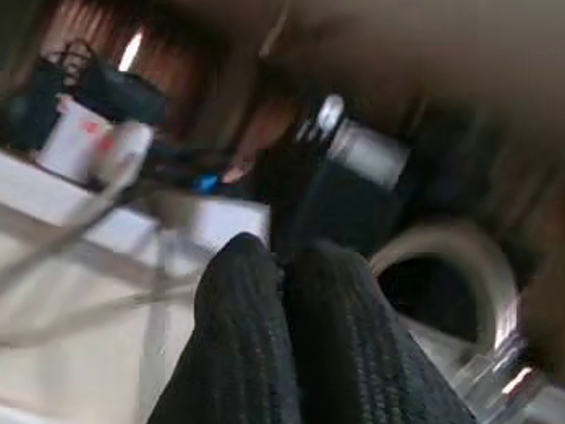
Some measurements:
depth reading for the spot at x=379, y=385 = 0.066 m
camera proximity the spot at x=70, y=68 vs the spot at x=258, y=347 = the spot at x=258, y=347
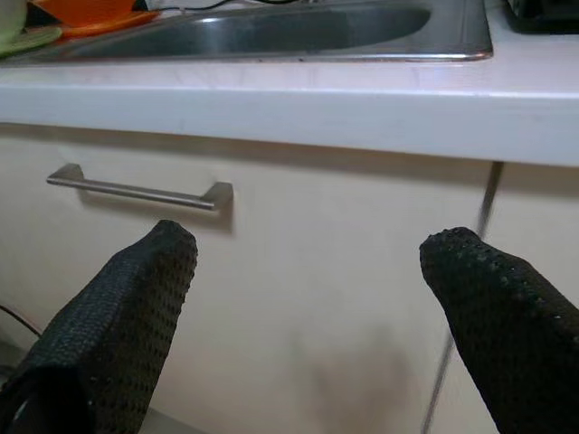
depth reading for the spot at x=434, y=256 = 0.097 m
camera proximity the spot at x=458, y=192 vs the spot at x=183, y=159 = the spot at x=458, y=192
